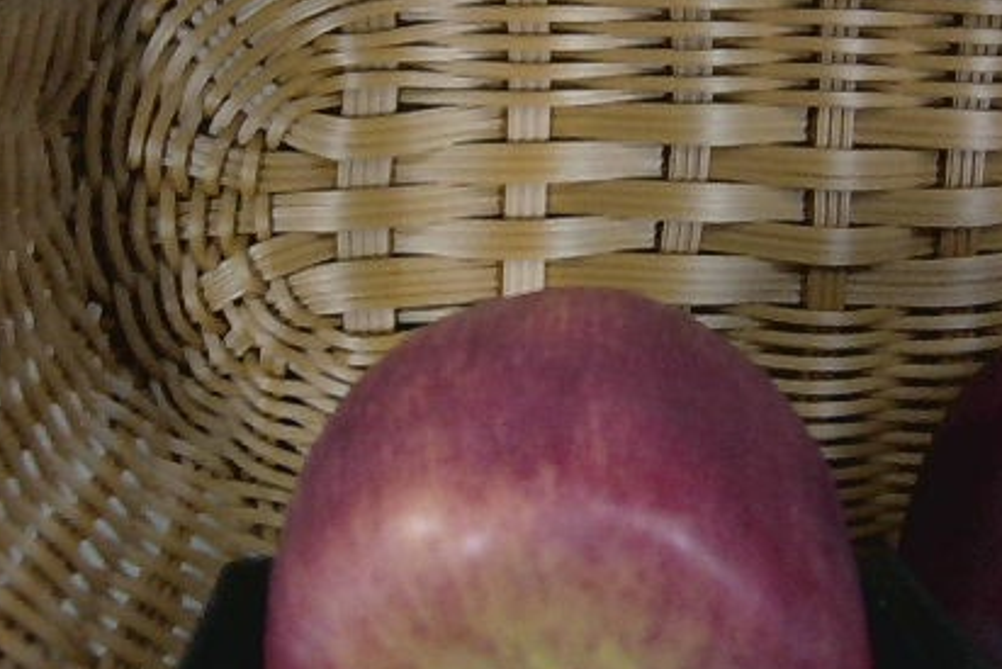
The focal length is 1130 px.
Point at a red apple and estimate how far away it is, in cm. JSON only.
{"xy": [567, 551], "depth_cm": 11.3}
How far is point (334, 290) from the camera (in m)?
0.24
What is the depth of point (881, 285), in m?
0.25
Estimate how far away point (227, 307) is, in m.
0.24
